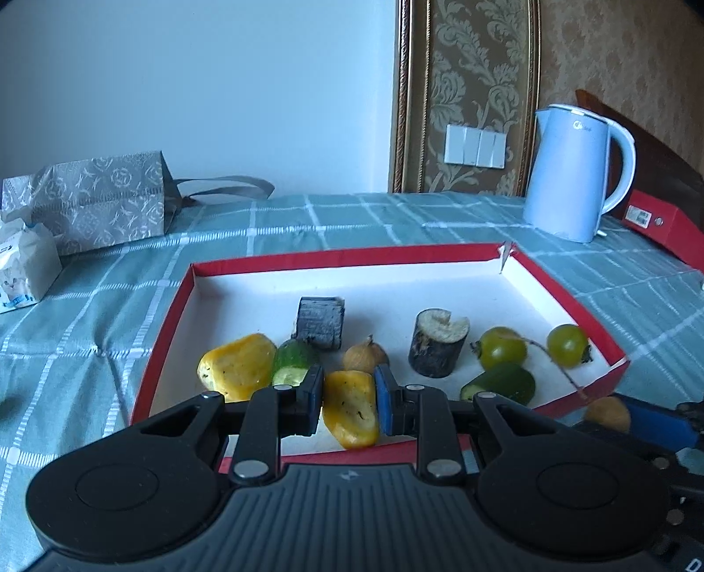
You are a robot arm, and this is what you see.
Input: Which sits in front relative to the camera, the red tray located at (334, 258) or the pale blue kettle located at (577, 175)?
Output: the red tray
Input: Which is the more faraway one, the green wedge located at (499, 383) or the grey patterned bag located at (88, 203)?
Output: the grey patterned bag
Input: I need to know which is nearer the camera, the spot at pixel (599, 95) or the small brown fruit located at (364, 357).
Output: the small brown fruit located at (364, 357)
Input: Please estimate how far the red tray located at (334, 258) lies from the spot at pixel (422, 240). Measure in centimetres.
Output: approx. 16.2 centimeters
Input: The spot at pixel (440, 382) — depth (centimetres)?
Output: approx. 20.6 centimeters
Input: Quick one: depth of the spot at pixel (273, 148) (centimetres)?
Output: approx. 62.8 centimeters
Input: From where this photo was taken, how far away is the spot at pixel (309, 318) (centimetres)?
Output: approx. 20.7 centimeters
